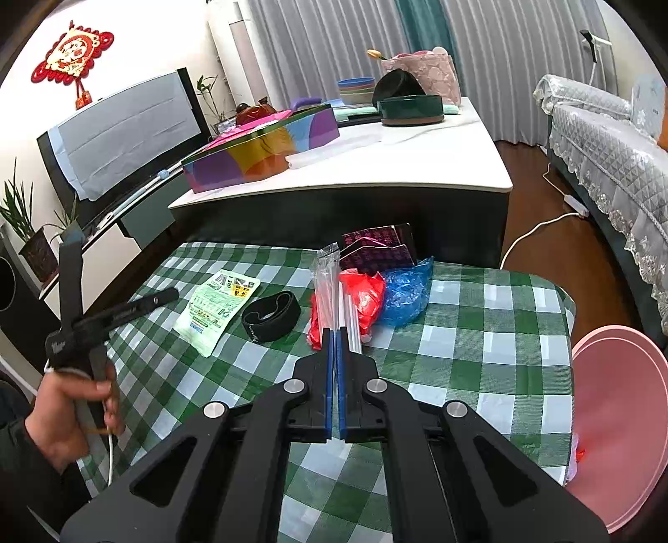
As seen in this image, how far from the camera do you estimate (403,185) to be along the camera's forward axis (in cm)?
23.2

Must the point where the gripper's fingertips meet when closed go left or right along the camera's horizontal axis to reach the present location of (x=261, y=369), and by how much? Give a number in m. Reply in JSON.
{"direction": "left", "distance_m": 0.072}

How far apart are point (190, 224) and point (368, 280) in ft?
1.352

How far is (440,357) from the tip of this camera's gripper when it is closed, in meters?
0.116

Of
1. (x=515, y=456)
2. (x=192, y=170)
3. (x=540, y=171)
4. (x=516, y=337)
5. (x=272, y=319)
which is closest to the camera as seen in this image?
(x=515, y=456)

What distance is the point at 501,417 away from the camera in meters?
0.138

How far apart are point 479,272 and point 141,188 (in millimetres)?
1580

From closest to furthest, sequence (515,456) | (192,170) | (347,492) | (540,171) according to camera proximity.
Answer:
1. (515,456)
2. (347,492)
3. (192,170)
4. (540,171)

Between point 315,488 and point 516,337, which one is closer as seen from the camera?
point 315,488

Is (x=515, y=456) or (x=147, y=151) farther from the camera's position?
(x=147, y=151)

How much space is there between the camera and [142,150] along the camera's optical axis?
1052mm

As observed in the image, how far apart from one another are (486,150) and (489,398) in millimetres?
287

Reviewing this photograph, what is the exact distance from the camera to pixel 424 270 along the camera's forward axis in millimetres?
249

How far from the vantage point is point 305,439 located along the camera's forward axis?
0.065 m

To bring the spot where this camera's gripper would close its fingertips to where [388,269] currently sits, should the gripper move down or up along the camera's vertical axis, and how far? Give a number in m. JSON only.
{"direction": "up", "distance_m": 0.042}

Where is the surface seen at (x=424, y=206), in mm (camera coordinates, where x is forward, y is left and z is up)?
(236, -90, 66)

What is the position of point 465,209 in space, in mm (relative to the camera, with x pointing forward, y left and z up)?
(218, -126, 63)

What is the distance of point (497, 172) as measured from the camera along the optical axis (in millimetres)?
208

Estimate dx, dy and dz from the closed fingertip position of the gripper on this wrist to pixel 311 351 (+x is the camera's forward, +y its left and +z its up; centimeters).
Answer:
(10.5, 2.2, -3.6)

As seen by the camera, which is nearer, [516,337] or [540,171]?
[516,337]

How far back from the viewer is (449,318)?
222mm

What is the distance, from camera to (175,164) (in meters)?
1.265

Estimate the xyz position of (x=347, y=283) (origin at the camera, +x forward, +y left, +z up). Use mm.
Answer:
(235, -12, -9)

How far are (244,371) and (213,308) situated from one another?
106 millimetres

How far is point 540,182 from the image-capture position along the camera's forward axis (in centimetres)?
94.2

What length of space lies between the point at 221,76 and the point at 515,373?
234.7cm

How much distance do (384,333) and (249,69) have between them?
2.116m
